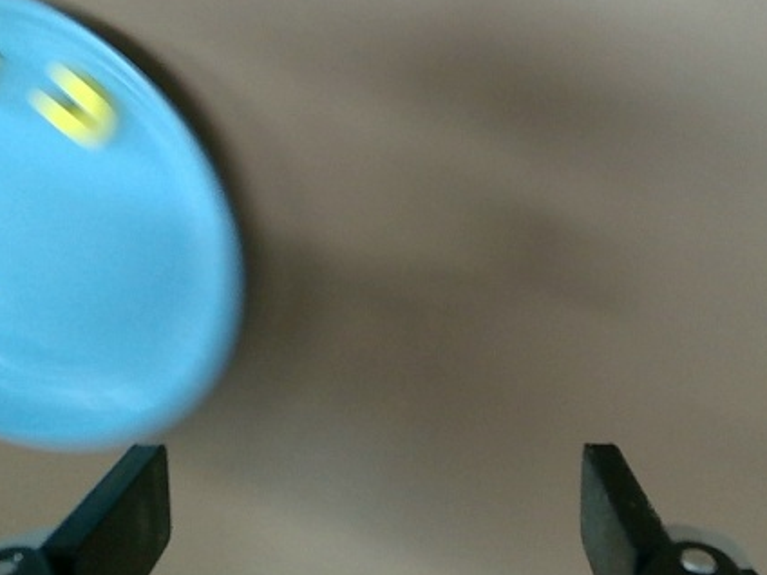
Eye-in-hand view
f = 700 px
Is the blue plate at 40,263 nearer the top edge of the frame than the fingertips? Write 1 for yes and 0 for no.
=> 1
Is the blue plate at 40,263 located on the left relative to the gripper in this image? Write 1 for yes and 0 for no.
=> 1
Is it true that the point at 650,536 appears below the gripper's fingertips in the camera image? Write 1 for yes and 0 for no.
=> 1
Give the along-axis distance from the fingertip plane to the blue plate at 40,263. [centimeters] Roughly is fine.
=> 14 centimeters
